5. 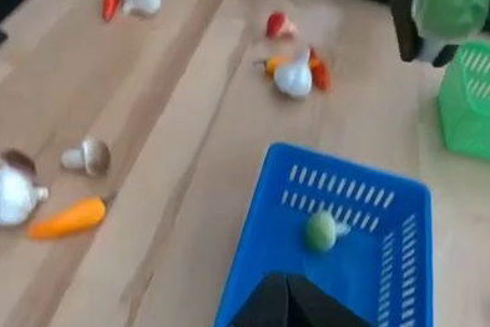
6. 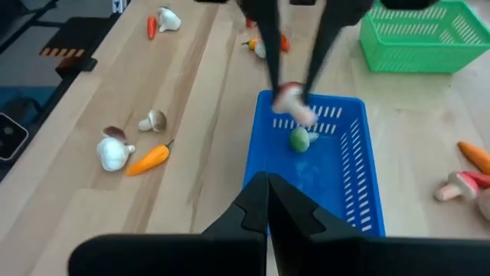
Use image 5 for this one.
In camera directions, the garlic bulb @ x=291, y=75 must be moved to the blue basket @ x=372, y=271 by 5.0 cm to the right, 17.1 cm down and 8.1 cm back.
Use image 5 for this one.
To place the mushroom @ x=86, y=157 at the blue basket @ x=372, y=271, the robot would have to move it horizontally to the right in the image.
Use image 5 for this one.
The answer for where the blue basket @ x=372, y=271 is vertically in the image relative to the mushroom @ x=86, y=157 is down.
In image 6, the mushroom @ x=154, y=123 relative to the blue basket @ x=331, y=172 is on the left.
